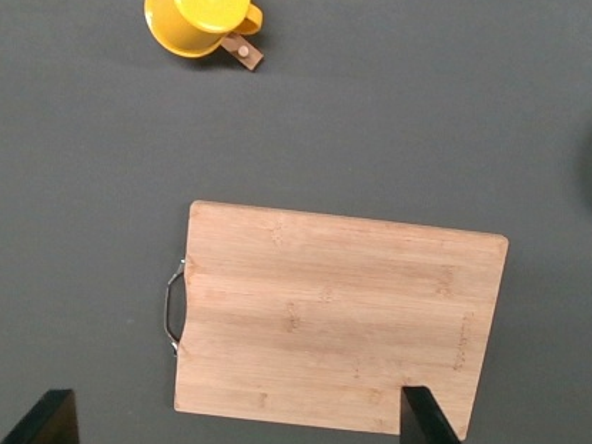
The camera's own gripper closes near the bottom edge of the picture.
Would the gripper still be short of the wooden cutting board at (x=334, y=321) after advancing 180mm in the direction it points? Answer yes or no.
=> Yes
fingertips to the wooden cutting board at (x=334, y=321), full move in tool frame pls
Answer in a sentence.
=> You'd move 72mm right, 89mm down and 417mm forward.
